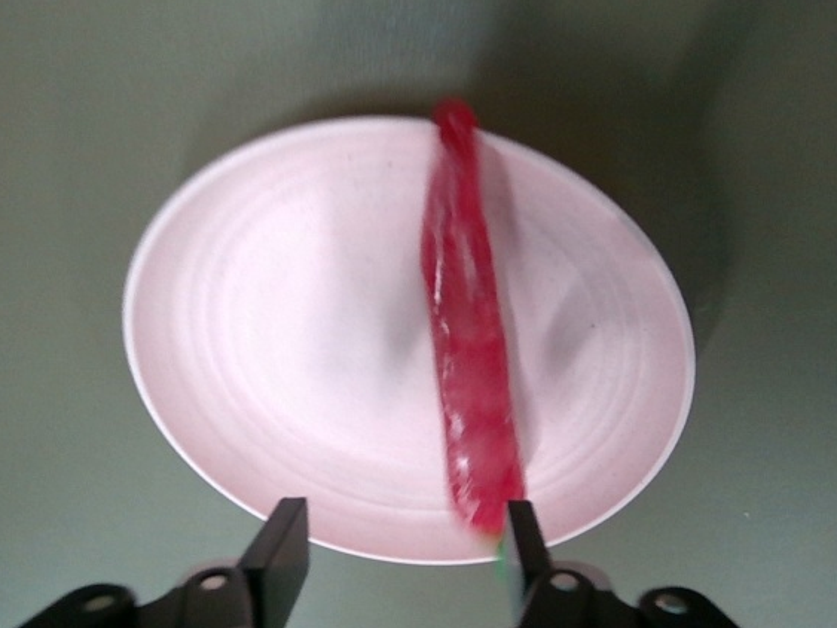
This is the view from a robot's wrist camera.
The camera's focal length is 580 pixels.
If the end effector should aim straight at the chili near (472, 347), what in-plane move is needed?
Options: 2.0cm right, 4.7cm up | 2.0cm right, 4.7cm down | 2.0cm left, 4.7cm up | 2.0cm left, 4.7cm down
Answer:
2.0cm right, 4.7cm up
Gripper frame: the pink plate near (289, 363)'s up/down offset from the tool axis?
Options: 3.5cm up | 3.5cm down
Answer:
3.5cm up
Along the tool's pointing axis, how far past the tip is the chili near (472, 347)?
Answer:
3.2cm
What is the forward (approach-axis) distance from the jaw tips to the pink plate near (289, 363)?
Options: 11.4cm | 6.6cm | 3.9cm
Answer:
6.6cm
